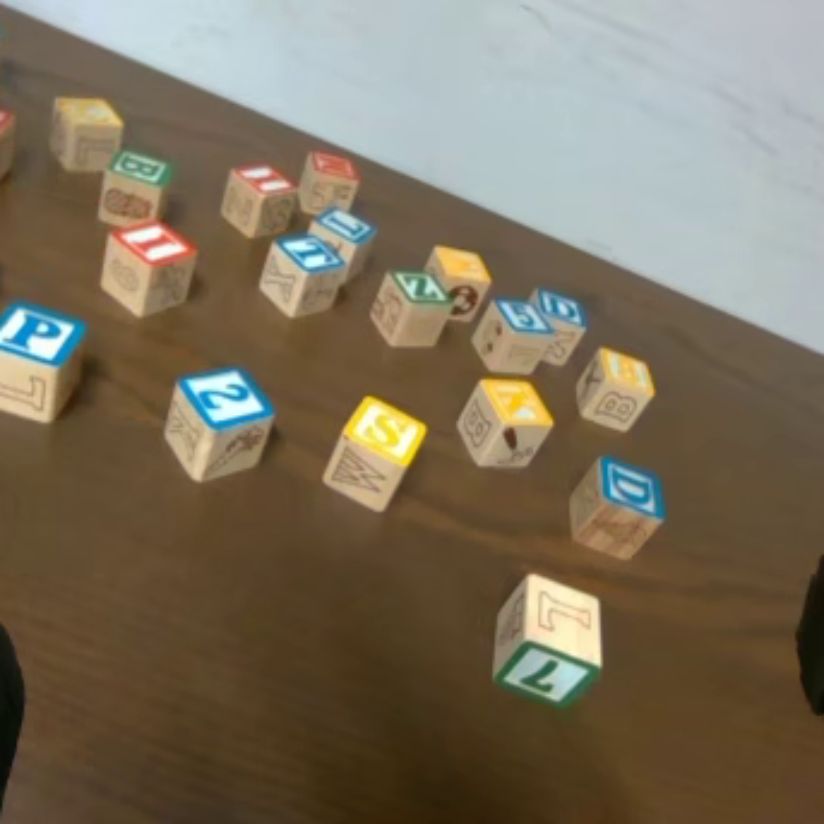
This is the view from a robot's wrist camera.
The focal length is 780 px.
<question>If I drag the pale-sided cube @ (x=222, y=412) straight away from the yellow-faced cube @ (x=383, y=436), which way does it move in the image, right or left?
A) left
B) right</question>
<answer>A) left</answer>
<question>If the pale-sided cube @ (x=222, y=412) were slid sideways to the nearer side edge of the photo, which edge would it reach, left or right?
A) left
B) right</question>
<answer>A) left</answer>
